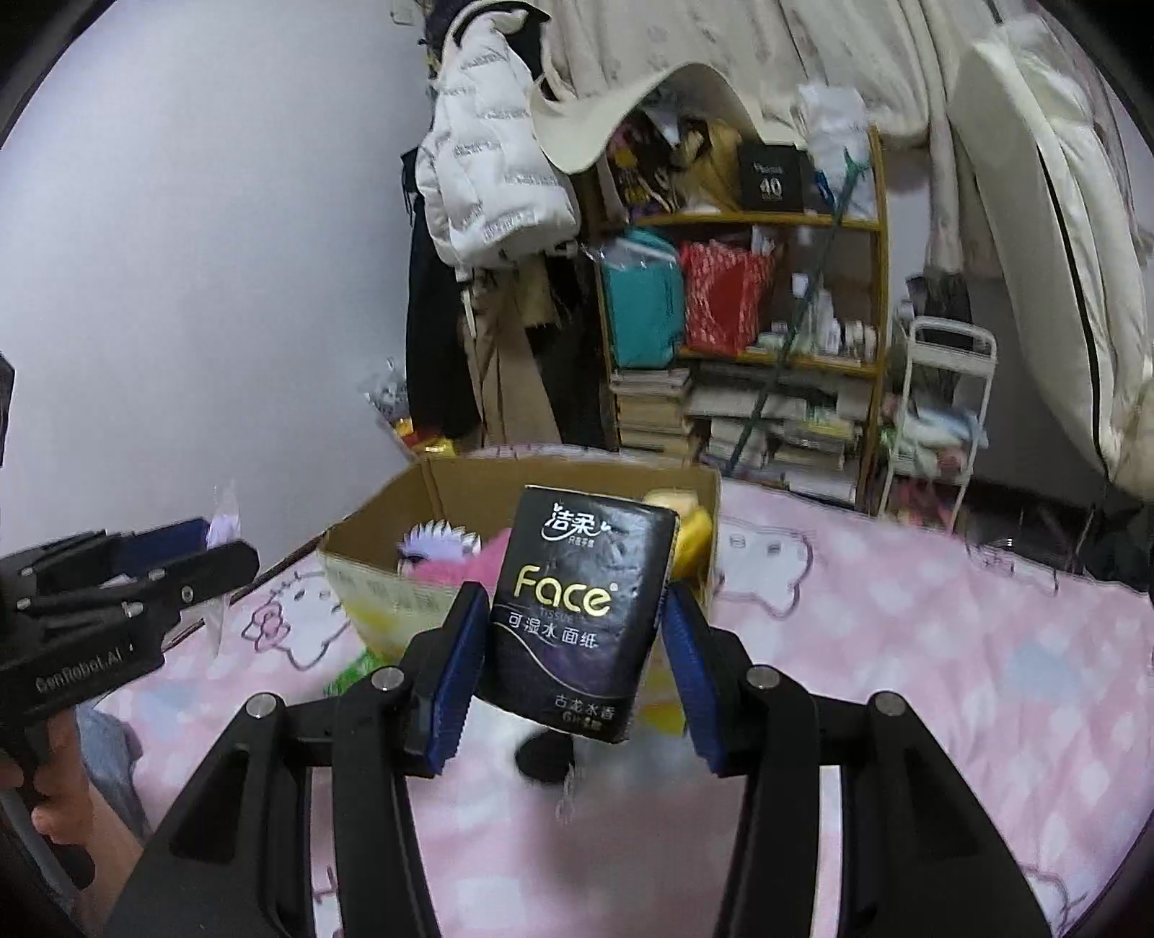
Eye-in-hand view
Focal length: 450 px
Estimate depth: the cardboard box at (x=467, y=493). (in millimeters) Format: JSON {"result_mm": 374}
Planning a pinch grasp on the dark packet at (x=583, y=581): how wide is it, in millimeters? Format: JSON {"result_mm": 44}
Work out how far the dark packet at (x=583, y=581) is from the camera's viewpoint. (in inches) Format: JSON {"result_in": 4.4}
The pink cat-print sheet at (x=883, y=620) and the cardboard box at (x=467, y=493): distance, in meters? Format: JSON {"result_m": 0.368}
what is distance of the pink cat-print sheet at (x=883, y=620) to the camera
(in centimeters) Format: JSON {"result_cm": 28.3}
